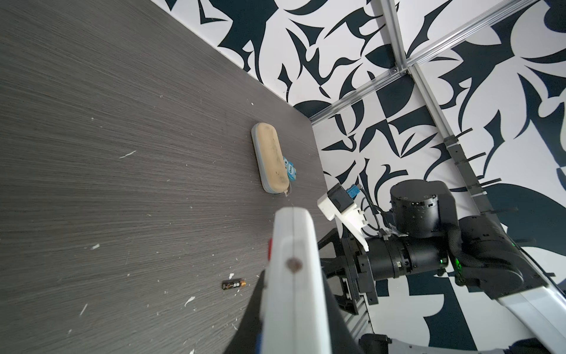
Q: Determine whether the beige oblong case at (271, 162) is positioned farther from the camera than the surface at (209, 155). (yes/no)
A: Yes.
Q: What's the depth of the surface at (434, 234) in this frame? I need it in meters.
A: 0.263
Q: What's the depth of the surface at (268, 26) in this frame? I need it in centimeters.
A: 54.7
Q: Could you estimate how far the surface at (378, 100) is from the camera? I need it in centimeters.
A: 82.9
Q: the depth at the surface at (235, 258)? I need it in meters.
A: 0.366
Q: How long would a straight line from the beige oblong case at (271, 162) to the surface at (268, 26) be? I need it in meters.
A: 0.358
